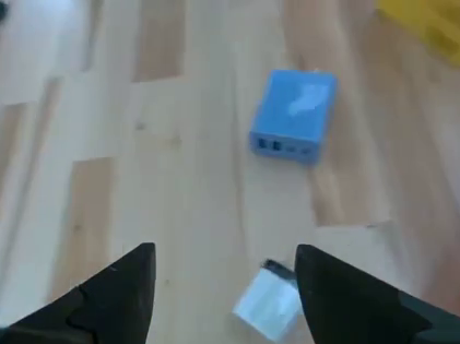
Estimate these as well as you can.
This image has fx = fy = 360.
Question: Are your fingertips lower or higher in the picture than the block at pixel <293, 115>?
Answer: Lower.

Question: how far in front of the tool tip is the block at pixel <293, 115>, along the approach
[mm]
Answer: 133 millimetres.

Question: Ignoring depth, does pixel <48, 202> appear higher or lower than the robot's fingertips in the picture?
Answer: Higher.

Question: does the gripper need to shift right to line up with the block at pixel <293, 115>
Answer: yes

